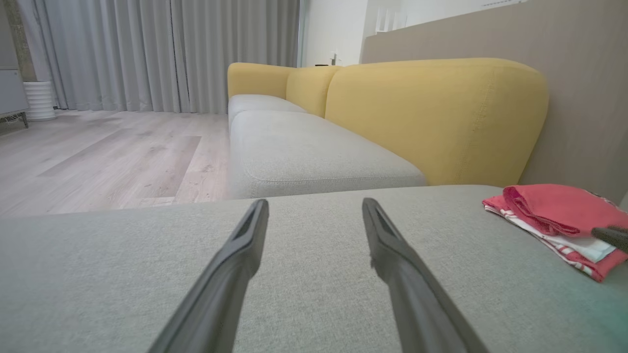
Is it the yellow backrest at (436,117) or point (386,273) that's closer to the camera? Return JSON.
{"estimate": "point (386,273)"}
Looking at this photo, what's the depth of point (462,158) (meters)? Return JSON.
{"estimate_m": 0.675}
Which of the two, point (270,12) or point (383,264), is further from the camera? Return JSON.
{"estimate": "point (270,12)"}
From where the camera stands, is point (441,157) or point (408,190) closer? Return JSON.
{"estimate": "point (408,190)"}
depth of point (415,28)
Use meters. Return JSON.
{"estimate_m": 1.211}
